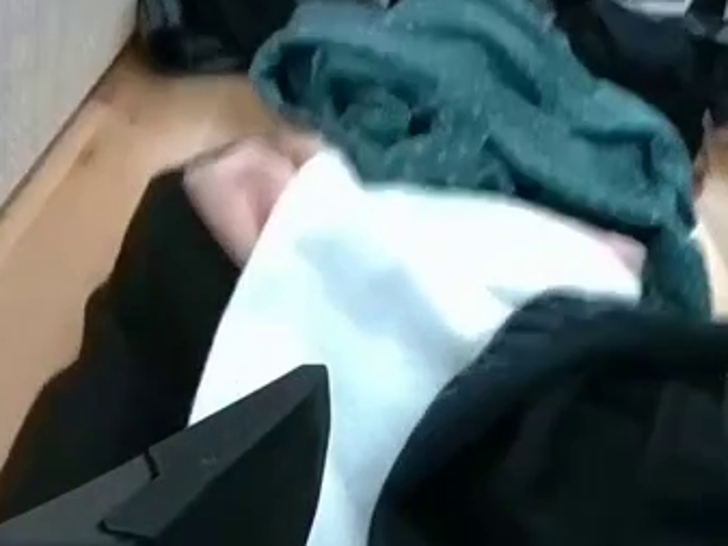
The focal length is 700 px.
Question: depth from camera for the black cloth at 590,460
(in cm) Reply in plain English.
Answer: The depth is 18.2 centimeters.

Question: Tell me how much farther the gripper must advance to line up with the white cloth at 396,307. (in cm) Reply in plain English.
Answer: Estimated 8.7 centimeters.

Question: lateral offset of the black cloth at 590,460 from the gripper fingers? (in cm) Reply in plain English.
Answer: Estimate: 2.2 centimeters right.

Question: Is it a move to the right to line the TCP up with the white cloth at 396,307?
Answer: no

Question: How much up-down offset separates the black cloth at 590,460 from the TCP's approach line in the tool frame? (in cm) Reply in plain English.
Answer: Looks like 4.8 centimeters down.

